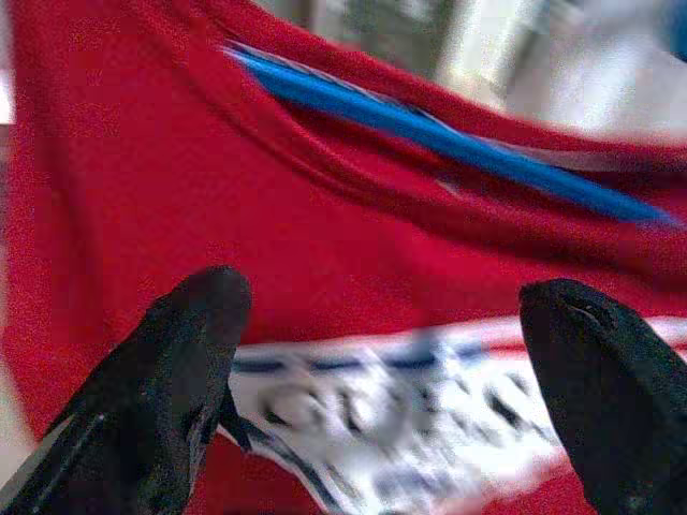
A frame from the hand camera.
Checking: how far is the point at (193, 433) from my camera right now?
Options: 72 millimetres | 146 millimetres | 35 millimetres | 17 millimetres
72 millimetres
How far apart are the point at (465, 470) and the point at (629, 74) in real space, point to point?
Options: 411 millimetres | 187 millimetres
411 millimetres
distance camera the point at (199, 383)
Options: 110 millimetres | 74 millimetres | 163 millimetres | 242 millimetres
74 millimetres
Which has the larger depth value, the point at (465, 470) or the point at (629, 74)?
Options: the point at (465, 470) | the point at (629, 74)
the point at (629, 74)
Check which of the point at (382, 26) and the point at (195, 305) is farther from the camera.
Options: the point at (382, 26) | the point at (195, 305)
the point at (382, 26)
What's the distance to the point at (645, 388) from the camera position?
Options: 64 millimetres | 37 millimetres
64 millimetres
